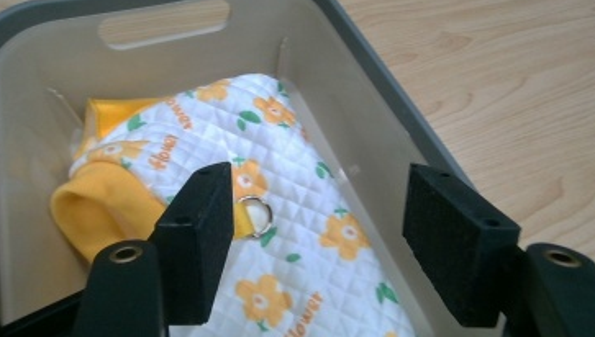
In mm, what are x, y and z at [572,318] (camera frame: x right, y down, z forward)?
(41, 22, 54)

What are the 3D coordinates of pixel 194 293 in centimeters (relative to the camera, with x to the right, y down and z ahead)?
(-2.2, 2.7, 7.4)

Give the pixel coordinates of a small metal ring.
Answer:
[256, 215]

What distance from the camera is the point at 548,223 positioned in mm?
259

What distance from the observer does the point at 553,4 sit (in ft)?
1.32

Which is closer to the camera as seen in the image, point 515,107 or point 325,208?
point 325,208

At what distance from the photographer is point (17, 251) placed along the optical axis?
0.13m

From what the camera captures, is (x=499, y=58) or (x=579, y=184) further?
(x=499, y=58)

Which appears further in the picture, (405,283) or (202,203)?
(405,283)

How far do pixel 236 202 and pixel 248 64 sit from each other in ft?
0.38

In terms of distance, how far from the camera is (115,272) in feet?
0.20

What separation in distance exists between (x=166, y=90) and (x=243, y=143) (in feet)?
0.28

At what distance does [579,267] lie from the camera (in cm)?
6.4

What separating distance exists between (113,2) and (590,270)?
0.752 feet

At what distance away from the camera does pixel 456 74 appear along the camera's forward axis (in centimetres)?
32.5

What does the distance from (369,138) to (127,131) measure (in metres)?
0.14

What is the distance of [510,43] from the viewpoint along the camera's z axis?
357 mm

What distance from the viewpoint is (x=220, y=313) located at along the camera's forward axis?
166 millimetres
